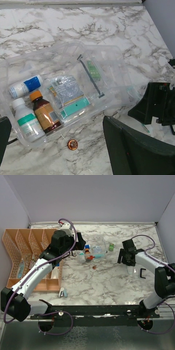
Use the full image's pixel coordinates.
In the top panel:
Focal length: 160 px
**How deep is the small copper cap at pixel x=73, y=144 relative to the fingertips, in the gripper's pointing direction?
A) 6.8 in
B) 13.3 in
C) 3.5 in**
C)

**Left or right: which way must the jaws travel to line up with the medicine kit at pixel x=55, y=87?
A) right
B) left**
B)

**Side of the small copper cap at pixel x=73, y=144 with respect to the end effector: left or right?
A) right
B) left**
A)

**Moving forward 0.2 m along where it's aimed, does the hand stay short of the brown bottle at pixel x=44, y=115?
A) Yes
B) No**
B)

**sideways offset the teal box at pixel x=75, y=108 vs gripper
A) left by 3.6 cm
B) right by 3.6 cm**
B)

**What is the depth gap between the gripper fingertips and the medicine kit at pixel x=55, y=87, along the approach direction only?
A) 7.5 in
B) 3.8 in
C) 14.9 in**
A)

